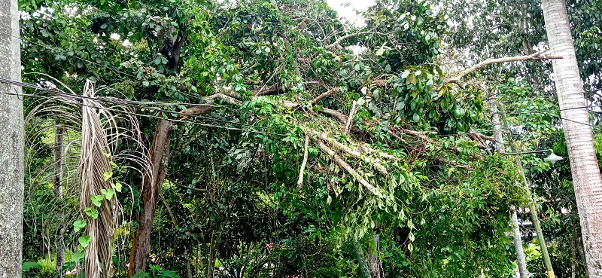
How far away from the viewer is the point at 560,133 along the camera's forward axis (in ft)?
26.0

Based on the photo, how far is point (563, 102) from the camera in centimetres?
572

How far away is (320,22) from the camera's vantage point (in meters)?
6.76

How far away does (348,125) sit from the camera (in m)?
5.18

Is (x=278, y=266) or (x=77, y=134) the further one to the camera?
(x=278, y=266)

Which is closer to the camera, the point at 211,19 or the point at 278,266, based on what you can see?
the point at 211,19

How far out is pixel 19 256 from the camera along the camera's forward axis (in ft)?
10.3

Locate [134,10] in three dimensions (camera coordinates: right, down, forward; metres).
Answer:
(-2.03, -1.57, 5.14)

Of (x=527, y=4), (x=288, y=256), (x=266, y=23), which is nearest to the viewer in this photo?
(x=266, y=23)

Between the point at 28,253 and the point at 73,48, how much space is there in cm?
515

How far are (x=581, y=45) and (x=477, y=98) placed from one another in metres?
4.19

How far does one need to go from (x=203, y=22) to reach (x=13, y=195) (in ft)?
8.98

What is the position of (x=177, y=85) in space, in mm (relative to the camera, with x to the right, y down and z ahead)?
(-1558, -676, 5348)

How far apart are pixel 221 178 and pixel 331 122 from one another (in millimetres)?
2798

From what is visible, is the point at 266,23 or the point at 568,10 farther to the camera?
the point at 568,10

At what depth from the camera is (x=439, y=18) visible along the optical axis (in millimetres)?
5996

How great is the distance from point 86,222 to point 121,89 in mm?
2426

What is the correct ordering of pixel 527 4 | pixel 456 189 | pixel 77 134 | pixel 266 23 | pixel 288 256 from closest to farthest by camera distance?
pixel 77 134 → pixel 456 189 → pixel 266 23 → pixel 288 256 → pixel 527 4

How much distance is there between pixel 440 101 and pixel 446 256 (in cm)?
240

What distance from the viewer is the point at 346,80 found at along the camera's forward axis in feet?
19.8

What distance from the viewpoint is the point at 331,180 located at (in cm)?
443

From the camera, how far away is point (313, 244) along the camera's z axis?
24.6 ft

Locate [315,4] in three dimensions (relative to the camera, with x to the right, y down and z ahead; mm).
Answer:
(228, -2085, 6574)
